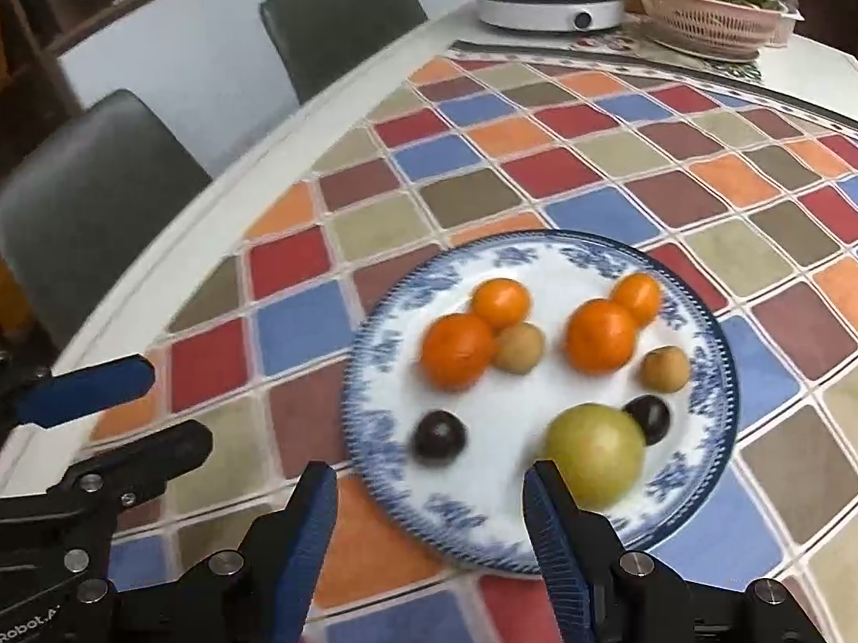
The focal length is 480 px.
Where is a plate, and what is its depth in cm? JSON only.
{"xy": [463, 508], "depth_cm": 21.4}
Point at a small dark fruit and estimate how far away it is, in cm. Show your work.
Pixel: (437, 441)
Opposite edges: (426, 464), (452, 413)
Size in the image = √((452 - 426)² + (464 - 413)²) = 57 px
Physical size ≈ 2.7 cm
Depth = focal length · physical size / size in the image = 480 · 2.7 / 57 = 22.7 cm
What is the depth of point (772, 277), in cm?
27.1
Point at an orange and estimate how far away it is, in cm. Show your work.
Pixel: (459, 344)
Opposite edges: (428, 378), (485, 321)
Size in the image = √((485 - 428)² + (378 - 321)²) = 81 px
Physical size ≈ 4.1 cm
Depth = focal length · physical size / size in the image = 480 · 4.1 / 81 = 24.3 cm
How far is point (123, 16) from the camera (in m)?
0.625
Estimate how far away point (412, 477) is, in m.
0.227
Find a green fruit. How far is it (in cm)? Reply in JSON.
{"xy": [597, 445], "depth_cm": 18.5}
